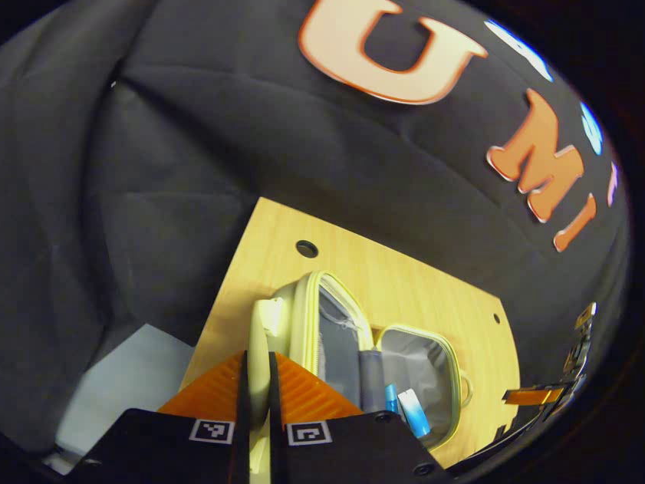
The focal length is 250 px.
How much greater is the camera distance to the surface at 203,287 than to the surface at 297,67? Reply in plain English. By about 16.7 in.
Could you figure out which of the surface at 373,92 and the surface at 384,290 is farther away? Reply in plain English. I'd go with the surface at 384,290.
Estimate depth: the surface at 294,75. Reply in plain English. Looks like 15.0 in.
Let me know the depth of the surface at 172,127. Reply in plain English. 17.3 in.
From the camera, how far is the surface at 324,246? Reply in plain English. Around 23.9 in.
